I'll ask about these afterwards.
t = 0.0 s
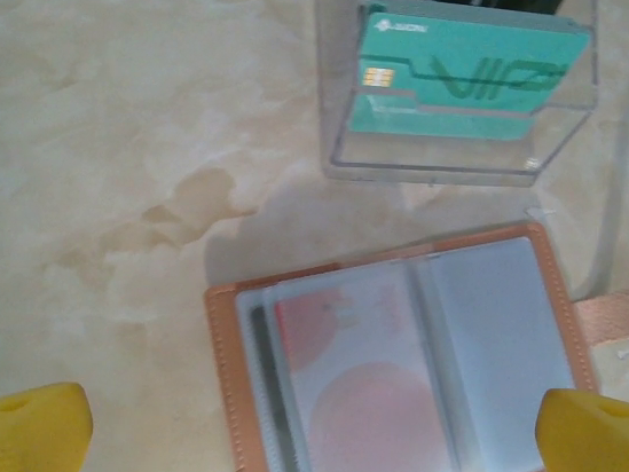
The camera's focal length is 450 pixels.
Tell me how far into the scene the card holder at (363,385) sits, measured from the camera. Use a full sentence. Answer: From where the picture was taken, the card holder at (363,385) is about 0.173 m away.
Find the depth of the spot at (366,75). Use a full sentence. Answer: The spot at (366,75) appears at a camera distance of 0.179 m.
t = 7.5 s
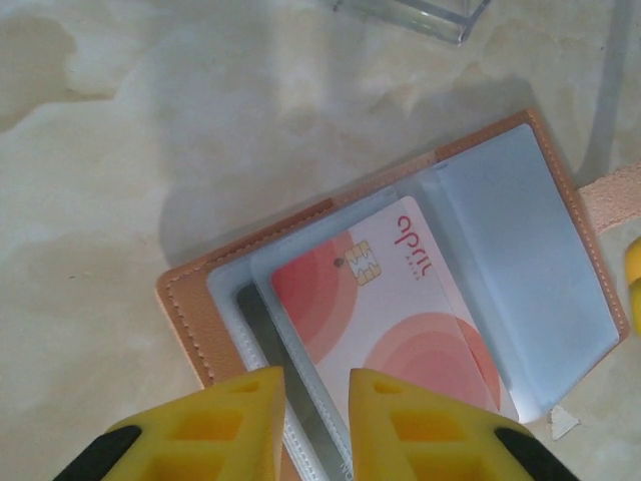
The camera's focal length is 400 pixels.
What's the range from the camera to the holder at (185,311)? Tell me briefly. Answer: The scene depth at the holder at (185,311) is 0.107 m.
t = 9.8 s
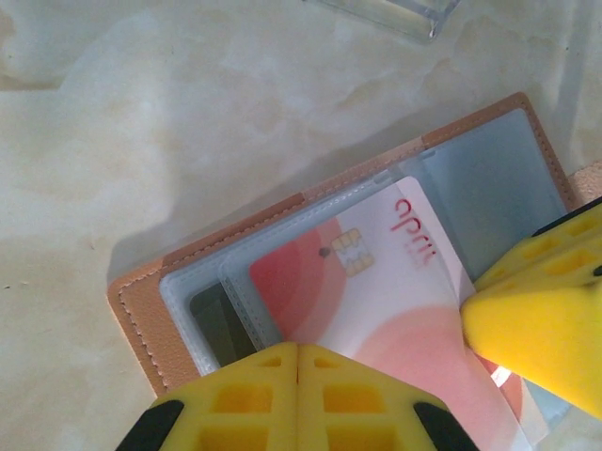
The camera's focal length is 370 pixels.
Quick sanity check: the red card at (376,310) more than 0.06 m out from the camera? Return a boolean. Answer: true
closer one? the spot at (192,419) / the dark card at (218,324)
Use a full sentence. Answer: Measured from the camera, the closer of the spot at (192,419) and the dark card at (218,324) is the spot at (192,419).
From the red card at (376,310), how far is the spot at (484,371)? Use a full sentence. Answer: The straight-line distance between the red card at (376,310) and the spot at (484,371) is 0.039 m.
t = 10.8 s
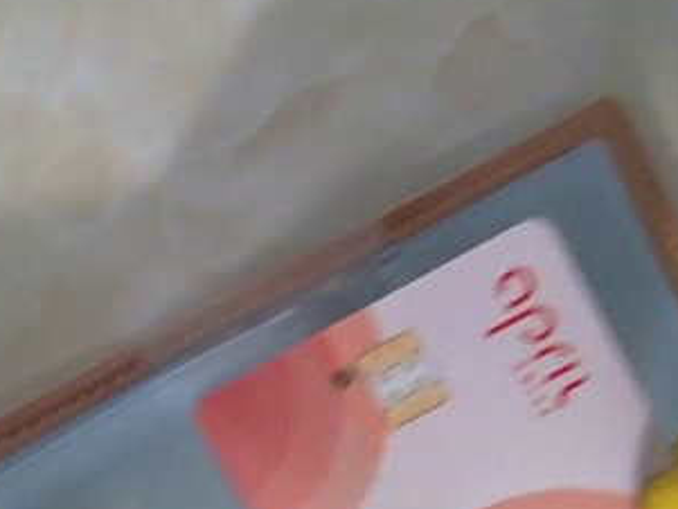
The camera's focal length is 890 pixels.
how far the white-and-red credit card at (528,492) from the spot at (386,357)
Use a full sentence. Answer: distance from the white-and-red credit card at (528,492) to the spot at (386,357) is roughly 0.026 m
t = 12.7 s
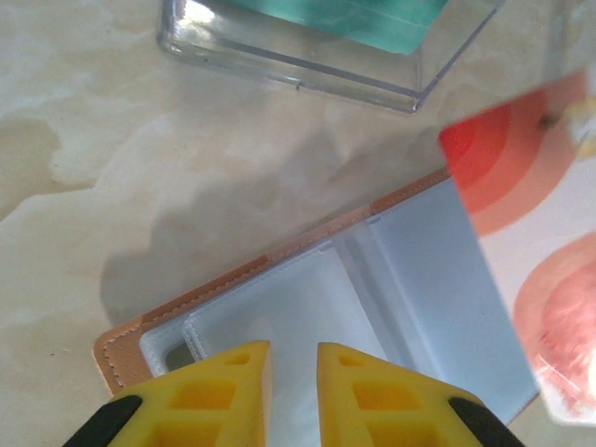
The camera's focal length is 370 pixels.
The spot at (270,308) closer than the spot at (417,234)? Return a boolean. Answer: true
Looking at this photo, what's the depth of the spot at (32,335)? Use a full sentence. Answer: The spot at (32,335) has a depth from the camera of 0.102 m.
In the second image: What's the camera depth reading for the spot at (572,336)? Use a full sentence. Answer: Measured from the camera, the spot at (572,336) is 0.151 m away.
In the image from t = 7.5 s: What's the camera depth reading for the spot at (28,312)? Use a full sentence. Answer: Looking through the camera, the spot at (28,312) is about 0.096 m away.
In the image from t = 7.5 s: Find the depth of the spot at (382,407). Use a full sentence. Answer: The spot at (382,407) lies at roughly 0.071 m from the camera.
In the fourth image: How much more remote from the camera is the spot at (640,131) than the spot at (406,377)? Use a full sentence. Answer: The extra depth of the spot at (640,131) over the spot at (406,377) is 0.059 m.
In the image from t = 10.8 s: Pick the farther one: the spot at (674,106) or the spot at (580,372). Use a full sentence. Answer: Ranking the spot at (674,106) and the spot at (580,372) by depth, the farther comes out as the spot at (674,106).
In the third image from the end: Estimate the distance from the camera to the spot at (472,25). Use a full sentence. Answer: The spot at (472,25) lies at roughly 0.152 m from the camera.
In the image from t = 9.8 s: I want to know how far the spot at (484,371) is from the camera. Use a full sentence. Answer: In camera coordinates, the spot at (484,371) has a depth of 0.107 m.
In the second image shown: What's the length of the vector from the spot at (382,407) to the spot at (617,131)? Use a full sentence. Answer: The straight-line distance between the spot at (382,407) and the spot at (617,131) is 0.192 m.
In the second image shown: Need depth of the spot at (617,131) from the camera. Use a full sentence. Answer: Looking through the camera, the spot at (617,131) is about 0.184 m away.
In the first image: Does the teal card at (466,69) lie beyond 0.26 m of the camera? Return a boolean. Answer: false
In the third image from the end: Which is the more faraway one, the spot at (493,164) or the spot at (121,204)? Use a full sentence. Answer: Between the spot at (493,164) and the spot at (121,204), the more distant from the lens is the spot at (493,164).
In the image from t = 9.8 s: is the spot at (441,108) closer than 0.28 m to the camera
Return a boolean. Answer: true
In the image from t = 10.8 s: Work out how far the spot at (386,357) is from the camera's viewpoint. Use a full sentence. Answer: The distance from the camera to the spot at (386,357) is 0.119 m.
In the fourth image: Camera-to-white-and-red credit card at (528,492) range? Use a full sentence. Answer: The scene depth at the white-and-red credit card at (528,492) is 0.121 m.
